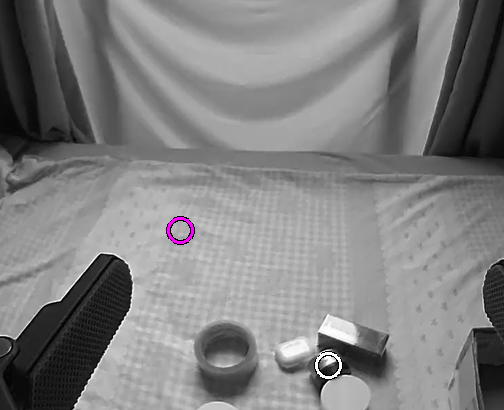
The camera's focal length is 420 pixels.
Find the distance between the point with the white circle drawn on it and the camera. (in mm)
590 mm

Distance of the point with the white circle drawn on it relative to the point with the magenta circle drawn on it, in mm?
455 mm

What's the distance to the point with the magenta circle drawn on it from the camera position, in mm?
911 mm

